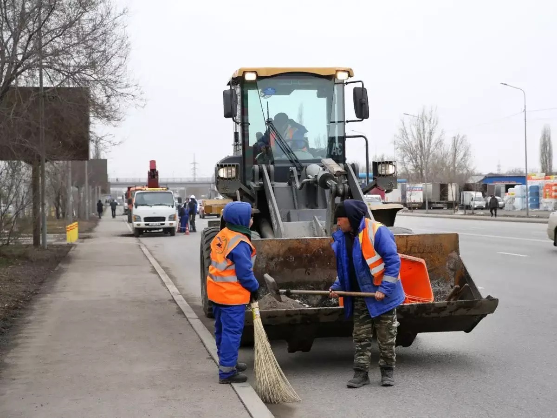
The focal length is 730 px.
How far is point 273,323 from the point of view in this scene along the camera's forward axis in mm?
6664

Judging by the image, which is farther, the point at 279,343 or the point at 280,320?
the point at 279,343

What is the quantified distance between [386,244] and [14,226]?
14940mm

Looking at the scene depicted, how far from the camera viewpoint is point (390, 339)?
6305mm

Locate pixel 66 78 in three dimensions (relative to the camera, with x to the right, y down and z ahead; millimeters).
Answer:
(-5376, -3302, 18453)

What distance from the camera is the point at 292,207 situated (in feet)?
32.3

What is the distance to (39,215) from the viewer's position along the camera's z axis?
2141cm

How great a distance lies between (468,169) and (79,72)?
63806mm

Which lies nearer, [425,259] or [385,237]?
[385,237]

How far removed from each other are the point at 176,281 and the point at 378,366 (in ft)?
28.5

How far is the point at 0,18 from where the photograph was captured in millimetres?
16500

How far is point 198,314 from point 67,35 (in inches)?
400

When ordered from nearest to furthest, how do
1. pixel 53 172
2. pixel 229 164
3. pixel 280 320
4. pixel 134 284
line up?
1. pixel 280 320
2. pixel 229 164
3. pixel 134 284
4. pixel 53 172

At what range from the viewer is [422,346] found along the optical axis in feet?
26.3

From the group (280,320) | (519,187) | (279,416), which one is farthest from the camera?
(519,187)

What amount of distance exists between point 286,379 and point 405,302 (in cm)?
166

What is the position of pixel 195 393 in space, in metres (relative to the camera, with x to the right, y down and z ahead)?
(-0.68, 1.51, 5.99)

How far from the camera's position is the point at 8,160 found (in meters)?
18.8

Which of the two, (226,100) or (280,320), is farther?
(226,100)

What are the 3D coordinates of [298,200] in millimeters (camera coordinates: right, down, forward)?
(274, -119, 9875)

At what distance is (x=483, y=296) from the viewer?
11242 mm

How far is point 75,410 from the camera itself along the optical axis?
5.51 metres

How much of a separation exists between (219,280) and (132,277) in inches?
363
